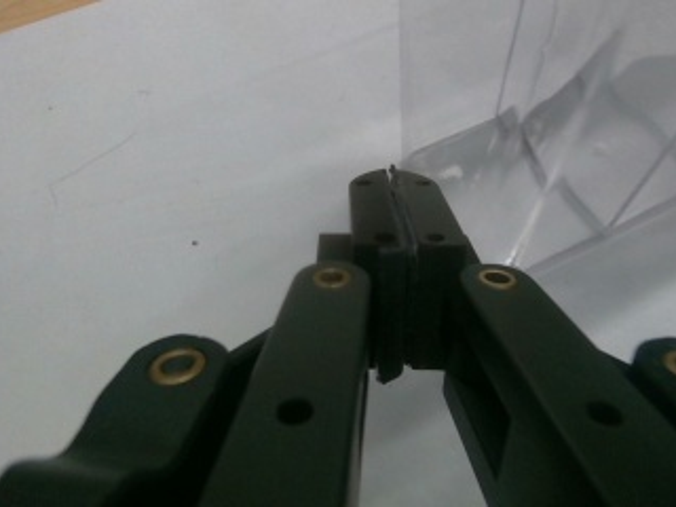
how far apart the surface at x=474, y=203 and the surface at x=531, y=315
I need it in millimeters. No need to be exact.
I get 82 mm.
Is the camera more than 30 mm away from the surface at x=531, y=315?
yes
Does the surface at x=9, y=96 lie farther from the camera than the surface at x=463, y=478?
yes
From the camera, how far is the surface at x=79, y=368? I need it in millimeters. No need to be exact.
Around 133 mm.
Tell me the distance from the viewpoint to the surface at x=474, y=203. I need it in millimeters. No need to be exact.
It's about 146 mm away.
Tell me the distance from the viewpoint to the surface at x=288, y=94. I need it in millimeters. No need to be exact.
The surface at x=288, y=94 sits about 184 mm away.
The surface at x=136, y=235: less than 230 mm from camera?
yes
